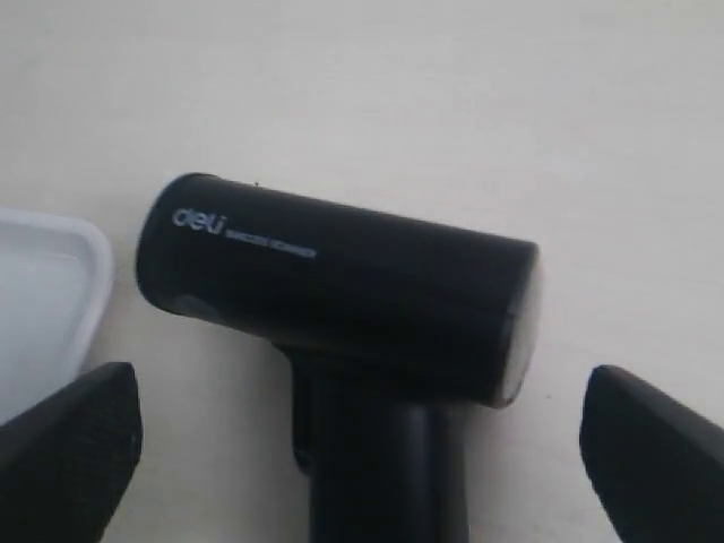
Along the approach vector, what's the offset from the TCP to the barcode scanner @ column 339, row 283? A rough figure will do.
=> Approx. 2cm
